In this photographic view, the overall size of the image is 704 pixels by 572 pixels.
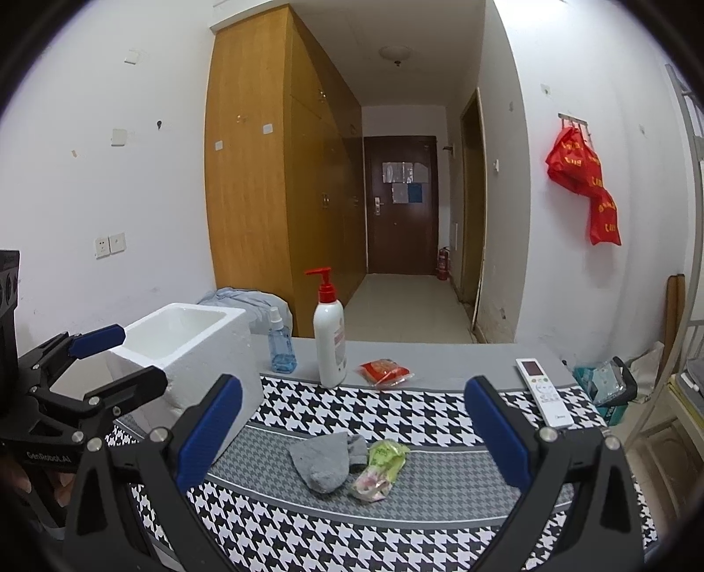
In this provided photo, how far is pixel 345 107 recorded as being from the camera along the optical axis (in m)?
2.38

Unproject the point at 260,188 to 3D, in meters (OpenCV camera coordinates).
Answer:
(-0.517, -0.622, 1.367)

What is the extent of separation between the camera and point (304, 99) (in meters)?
1.40

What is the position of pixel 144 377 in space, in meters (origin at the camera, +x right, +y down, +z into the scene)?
(-0.111, 0.042, 0.107)

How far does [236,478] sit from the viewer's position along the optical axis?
0.834 ft

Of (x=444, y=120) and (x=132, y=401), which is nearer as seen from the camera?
(x=132, y=401)

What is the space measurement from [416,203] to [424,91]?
159.8 centimetres

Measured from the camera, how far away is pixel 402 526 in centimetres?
19.9

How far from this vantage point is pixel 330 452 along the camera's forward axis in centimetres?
28.6

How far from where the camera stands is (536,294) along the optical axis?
3.719 feet

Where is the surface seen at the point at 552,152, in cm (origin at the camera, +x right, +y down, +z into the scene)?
(91.6, -67.5, 83.7)

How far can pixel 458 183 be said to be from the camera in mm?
2708

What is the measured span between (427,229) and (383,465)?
3.69 m

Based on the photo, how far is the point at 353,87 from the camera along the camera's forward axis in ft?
8.17

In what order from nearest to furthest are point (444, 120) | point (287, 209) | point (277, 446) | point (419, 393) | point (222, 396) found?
point (222, 396)
point (277, 446)
point (419, 393)
point (287, 209)
point (444, 120)

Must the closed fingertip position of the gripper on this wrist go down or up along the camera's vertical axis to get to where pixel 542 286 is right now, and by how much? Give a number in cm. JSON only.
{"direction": "up", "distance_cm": 10.3}

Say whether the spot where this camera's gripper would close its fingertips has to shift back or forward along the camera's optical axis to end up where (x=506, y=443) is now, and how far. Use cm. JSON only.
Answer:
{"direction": "back", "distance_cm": 6.2}

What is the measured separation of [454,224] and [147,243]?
10.238 ft

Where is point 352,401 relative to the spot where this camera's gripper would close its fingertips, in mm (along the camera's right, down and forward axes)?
(-2, 124, 273)

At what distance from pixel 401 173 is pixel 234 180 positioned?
8.732ft

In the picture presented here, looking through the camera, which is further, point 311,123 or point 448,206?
point 448,206

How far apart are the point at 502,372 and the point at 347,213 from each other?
8.349ft

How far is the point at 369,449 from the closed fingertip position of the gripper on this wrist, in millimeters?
205

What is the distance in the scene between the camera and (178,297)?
1310 millimetres

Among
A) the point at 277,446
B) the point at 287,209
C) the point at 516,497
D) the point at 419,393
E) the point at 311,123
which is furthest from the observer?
the point at 311,123

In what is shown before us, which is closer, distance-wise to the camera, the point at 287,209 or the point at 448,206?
the point at 287,209

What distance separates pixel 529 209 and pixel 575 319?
668mm
